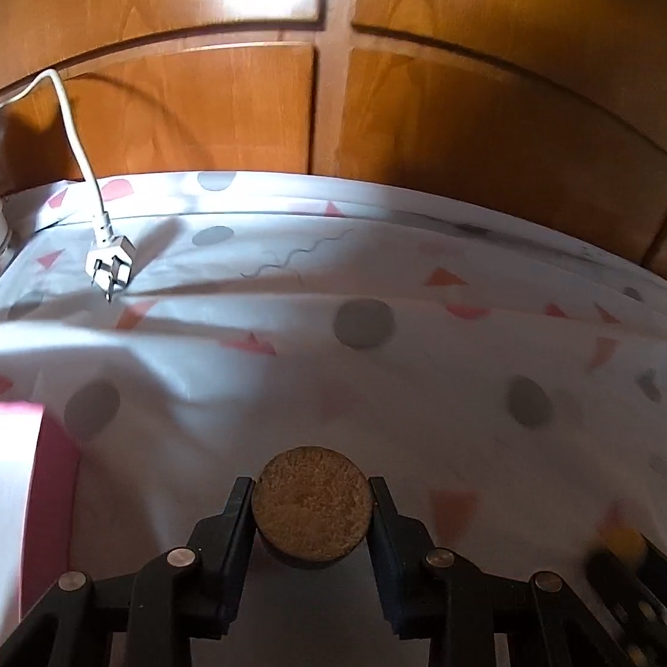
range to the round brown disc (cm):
9.9
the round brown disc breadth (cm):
3.3
